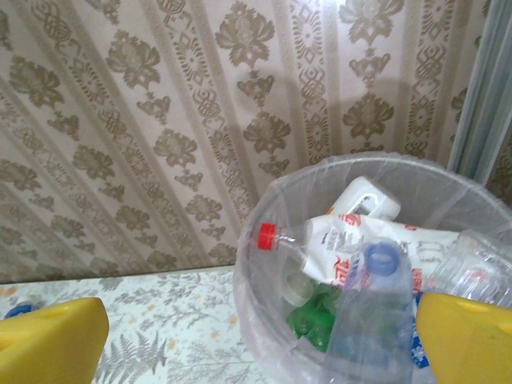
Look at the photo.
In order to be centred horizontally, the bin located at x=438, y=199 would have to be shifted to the left.
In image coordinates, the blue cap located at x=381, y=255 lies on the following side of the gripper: right.
